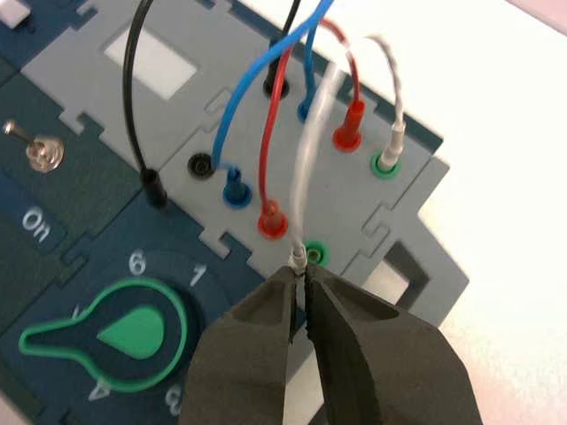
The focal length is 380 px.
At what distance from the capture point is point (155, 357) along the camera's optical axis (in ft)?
0.47

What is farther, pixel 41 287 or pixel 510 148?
pixel 510 148

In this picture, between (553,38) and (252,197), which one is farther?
(553,38)

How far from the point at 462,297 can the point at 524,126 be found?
14.3cm

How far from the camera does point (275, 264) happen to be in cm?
17.2

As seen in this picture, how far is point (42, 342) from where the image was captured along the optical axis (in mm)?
144

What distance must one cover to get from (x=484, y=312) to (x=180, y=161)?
8.56 inches

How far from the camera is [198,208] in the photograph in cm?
17.9

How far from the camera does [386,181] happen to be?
0.18m

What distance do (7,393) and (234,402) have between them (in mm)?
146

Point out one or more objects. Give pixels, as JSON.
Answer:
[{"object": "blue wire", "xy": [259, 65]}, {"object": "black wire", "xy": [128, 88]}, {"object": "white wire", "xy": [309, 155]}, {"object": "red wire", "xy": [267, 134]}]

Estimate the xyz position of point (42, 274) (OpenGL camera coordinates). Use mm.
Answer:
(-110, -28, -170)

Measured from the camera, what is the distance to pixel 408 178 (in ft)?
0.60

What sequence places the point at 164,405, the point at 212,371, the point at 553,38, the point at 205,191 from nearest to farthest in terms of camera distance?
the point at 212,371
the point at 164,405
the point at 205,191
the point at 553,38

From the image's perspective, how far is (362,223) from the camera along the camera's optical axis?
0.581ft

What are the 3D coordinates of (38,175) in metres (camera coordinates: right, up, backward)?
(-0.120, 0.018, -0.183)

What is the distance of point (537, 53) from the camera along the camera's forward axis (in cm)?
30.6

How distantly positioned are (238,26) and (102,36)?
7.5cm
